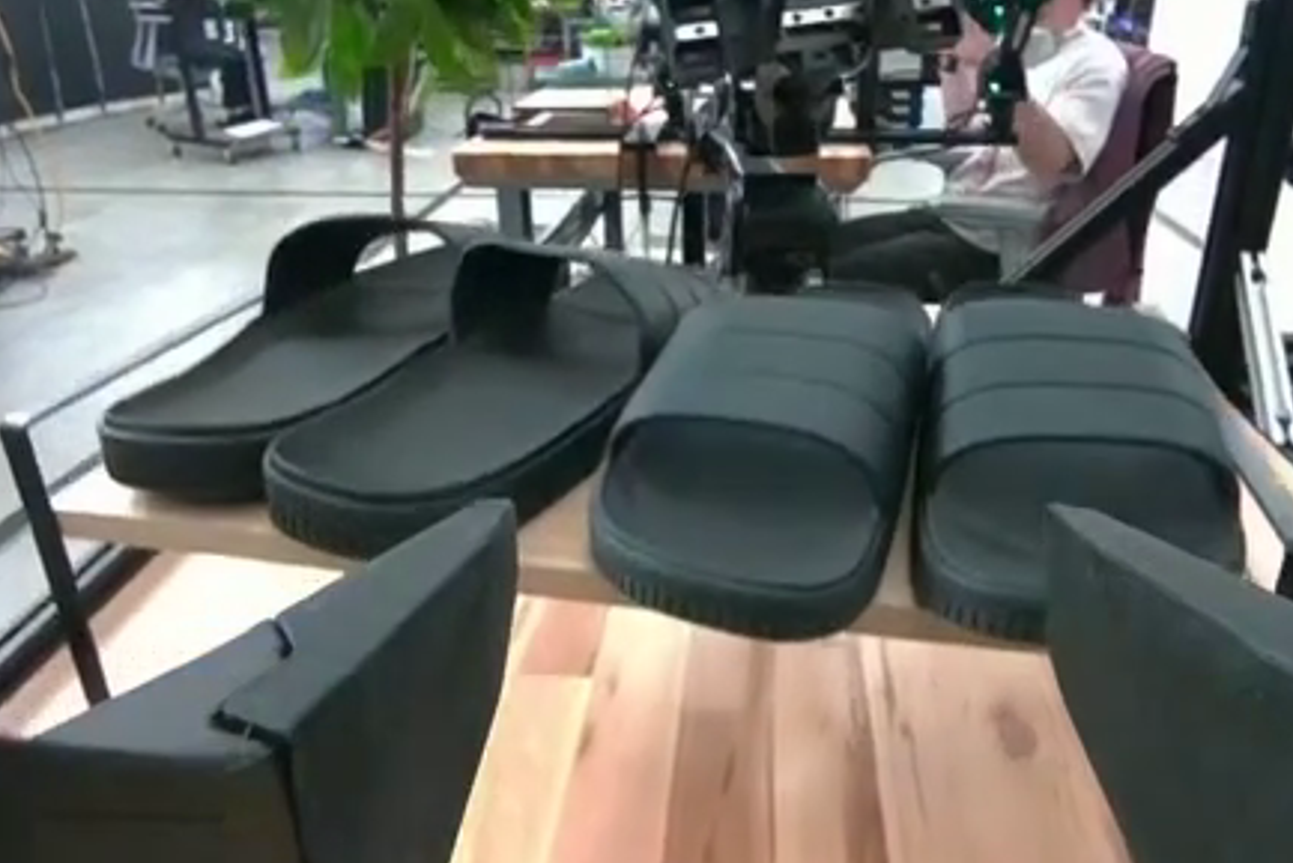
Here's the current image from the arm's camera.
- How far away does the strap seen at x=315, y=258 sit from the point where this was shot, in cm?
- 45.7cm
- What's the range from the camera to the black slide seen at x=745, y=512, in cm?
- 29.0cm
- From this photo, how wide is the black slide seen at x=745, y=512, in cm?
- 9.0cm
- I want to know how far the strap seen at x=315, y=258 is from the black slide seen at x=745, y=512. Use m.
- 0.277m
